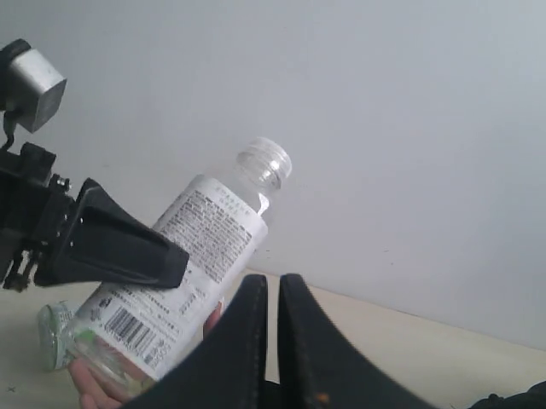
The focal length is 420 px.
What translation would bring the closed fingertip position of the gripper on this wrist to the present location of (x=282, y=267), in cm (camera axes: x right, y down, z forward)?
(2.1, 11.1, 63.4)

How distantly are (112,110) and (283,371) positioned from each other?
72.3 cm

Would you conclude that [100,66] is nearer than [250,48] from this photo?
No

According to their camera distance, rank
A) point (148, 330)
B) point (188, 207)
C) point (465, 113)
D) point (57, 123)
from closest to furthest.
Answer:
point (148, 330)
point (188, 207)
point (465, 113)
point (57, 123)

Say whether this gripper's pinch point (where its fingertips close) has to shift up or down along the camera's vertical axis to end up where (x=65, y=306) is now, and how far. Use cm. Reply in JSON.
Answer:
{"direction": "down", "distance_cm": 10.5}

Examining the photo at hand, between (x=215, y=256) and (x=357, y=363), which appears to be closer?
(x=357, y=363)

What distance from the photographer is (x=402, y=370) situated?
0.58m

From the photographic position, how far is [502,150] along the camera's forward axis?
2.027ft

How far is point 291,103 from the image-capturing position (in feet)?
2.19

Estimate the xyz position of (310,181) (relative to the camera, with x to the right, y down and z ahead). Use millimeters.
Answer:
(65, -11, 697)

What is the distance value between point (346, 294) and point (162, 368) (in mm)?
548

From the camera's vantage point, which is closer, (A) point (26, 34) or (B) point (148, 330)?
(B) point (148, 330)

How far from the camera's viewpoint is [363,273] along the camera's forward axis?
72.3 cm

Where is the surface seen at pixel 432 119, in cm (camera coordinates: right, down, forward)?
(23.9, -10.1, 62.8)

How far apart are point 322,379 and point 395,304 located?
2.325 feet

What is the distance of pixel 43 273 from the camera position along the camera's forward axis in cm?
21.4

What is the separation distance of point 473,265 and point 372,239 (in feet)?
0.53

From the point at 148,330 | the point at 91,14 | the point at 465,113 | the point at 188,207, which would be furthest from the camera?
the point at 91,14

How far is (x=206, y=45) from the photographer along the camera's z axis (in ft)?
2.21

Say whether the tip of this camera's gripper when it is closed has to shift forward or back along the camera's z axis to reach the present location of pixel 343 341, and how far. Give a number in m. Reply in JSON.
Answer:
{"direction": "back", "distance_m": 0.038}

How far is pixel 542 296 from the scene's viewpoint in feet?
2.18

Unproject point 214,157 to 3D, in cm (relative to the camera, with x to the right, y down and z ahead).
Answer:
(-9.9, -5.2, 72.5)

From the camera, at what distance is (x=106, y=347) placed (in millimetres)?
233

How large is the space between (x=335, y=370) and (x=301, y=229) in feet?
2.16

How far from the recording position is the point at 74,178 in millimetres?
802

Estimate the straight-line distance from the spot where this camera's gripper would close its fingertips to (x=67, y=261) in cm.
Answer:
13.9

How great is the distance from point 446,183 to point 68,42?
665mm
